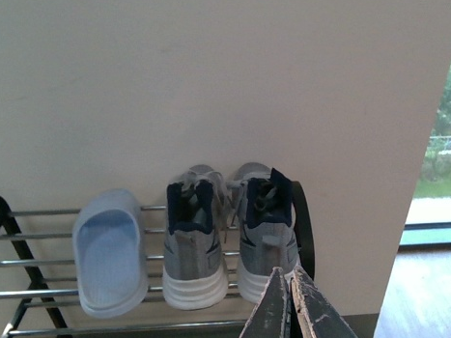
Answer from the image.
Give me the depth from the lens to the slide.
Looks like 50.5 centimeters.

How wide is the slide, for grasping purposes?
9.2 centimeters, roughly.

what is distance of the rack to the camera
Its depth is about 63.5 centimeters.

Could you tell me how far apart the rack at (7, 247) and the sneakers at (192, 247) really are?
roughly 40.4 centimeters

